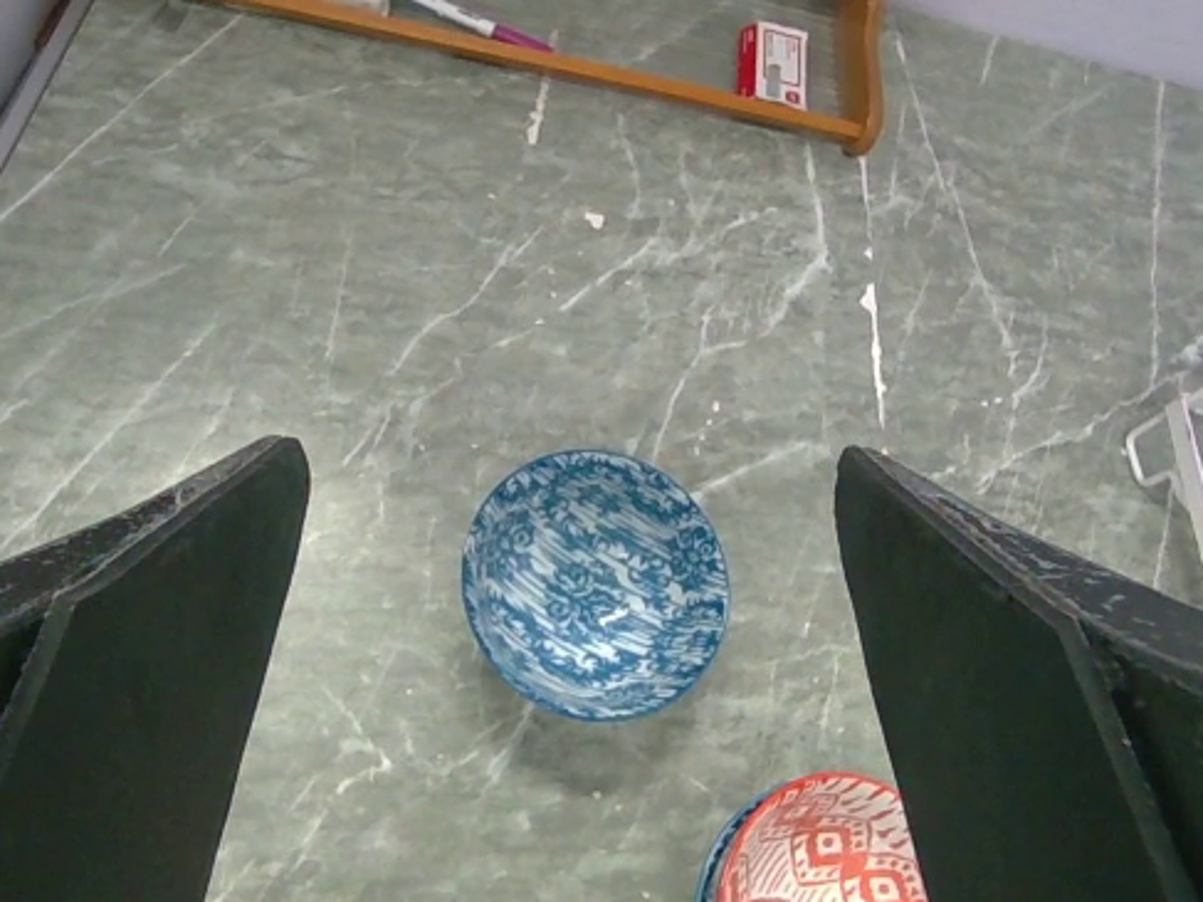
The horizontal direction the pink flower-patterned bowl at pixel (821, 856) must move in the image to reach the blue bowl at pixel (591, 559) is left.
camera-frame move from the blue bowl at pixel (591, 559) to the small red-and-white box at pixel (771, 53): 4.9in right, 11.8in up and 7.4in forward
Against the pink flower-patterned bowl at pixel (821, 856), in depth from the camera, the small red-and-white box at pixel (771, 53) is farther.
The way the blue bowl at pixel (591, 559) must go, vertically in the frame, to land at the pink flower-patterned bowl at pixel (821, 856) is down.
